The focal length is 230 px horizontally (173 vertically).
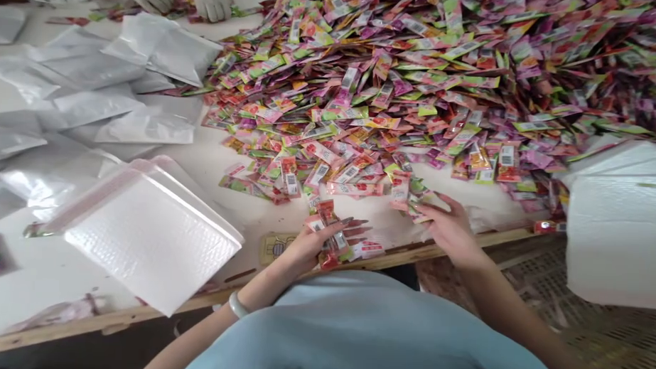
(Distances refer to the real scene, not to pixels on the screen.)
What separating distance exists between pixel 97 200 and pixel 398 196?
527mm

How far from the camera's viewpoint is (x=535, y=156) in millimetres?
460

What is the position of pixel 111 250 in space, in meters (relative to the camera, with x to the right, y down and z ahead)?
(-0.342, 0.138, 0.353)

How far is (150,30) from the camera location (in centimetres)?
43.8

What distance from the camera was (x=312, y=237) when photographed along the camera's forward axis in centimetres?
33.9

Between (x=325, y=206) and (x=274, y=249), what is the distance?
15.2 centimetres

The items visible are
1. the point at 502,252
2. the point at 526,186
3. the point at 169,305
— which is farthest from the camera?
the point at 502,252

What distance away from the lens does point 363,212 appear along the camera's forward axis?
18.68 inches

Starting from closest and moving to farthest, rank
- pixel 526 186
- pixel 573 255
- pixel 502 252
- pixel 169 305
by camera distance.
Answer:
pixel 169 305 → pixel 573 255 → pixel 526 186 → pixel 502 252

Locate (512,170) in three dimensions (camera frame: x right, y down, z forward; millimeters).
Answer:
(357, -37, 454)

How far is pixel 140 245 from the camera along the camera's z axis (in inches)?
14.03

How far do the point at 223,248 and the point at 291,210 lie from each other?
15.0cm

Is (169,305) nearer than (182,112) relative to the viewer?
Yes

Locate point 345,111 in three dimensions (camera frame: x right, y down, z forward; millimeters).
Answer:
(35, -195, 444)

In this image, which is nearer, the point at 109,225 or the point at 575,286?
the point at 109,225

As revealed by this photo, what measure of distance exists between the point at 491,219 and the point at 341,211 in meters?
0.299

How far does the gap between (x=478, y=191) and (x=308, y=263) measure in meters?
0.414

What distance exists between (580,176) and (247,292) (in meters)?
0.603

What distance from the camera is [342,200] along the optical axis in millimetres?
476

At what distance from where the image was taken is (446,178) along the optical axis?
0.512 metres

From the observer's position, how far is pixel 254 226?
1.426ft

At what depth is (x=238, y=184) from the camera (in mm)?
462

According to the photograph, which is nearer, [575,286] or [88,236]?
[88,236]
